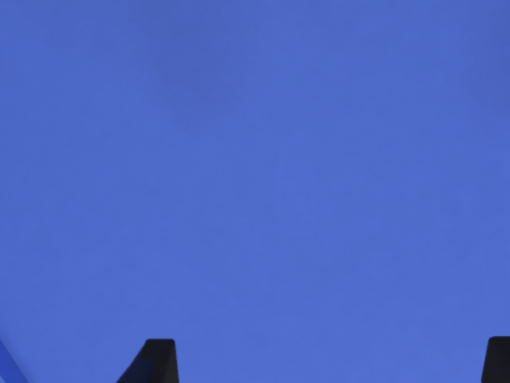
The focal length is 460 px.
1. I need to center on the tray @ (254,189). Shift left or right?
left
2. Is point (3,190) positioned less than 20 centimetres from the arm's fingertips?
yes
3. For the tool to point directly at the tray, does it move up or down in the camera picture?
up
